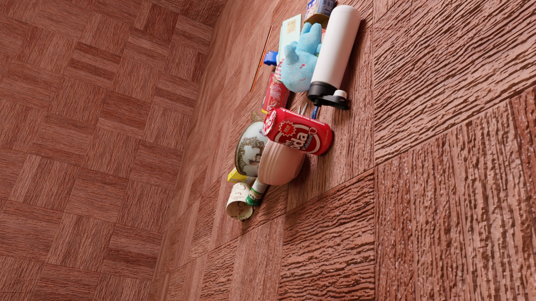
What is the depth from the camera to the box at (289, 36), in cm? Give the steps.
Opposite edges: (300, 14), (277, 63)
Real span across the view ≈ 16.6 cm
Span in pixels = √((300 - 277)² + (63 - 14)²) = 54 px
Focal length ≈ 380 px
Depth = focal length × real span / span in pixels = 380 × 16.6 / 54 = 116.8 cm
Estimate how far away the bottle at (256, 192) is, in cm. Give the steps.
Opposite edges: (261, 183), (250, 205)
Real span across the view ≈ 7.4 cm
Span in pixels = √((261 - 250)² + (205 - 183)²) = 25 px
Depth = focal length × real span / span in pixels = 380 × 7.4 / 25 = 112.5 cm
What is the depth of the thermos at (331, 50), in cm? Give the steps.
Opposite edges: (341, 5), (327, 105)
Real span across the view ≈ 22.3 cm
Span in pixels = √((341 - 327)² + (105 - 5)²) = 101 px
Depth = focal length × real span / span in pixels = 380 × 22.3 / 101 = 83.9 cm
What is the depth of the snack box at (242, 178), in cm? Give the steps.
Opposite edges: (229, 172), (251, 184)
Real span across the view ≈ 7.8 cm
Span in pixels = √((251 - 229)² + (184 - 172)²) = 25 px
Depth = focal length × real span / span in pixels = 380 × 7.8 / 25 = 118.6 cm
